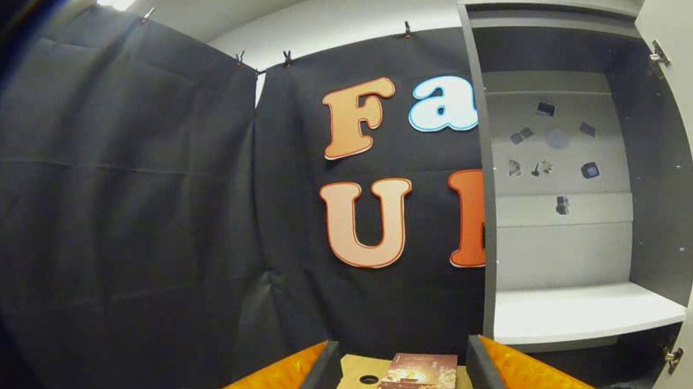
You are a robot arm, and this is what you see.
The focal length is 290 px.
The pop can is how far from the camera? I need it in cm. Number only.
not in this picture
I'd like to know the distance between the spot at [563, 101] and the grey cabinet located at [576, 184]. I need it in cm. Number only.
25.6
